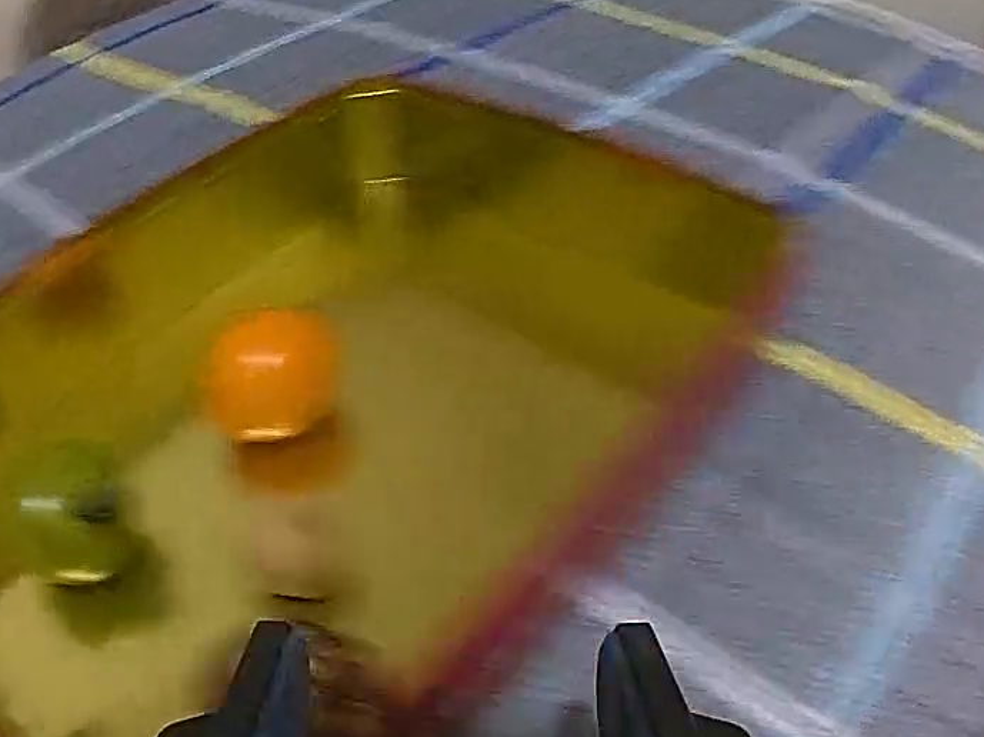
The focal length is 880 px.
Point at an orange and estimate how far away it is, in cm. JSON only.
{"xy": [269, 382], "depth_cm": 22.9}
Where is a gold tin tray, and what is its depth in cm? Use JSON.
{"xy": [539, 297], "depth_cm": 28.4}
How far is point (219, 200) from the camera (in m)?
0.281
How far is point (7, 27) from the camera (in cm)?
137.9
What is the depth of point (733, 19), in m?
0.459
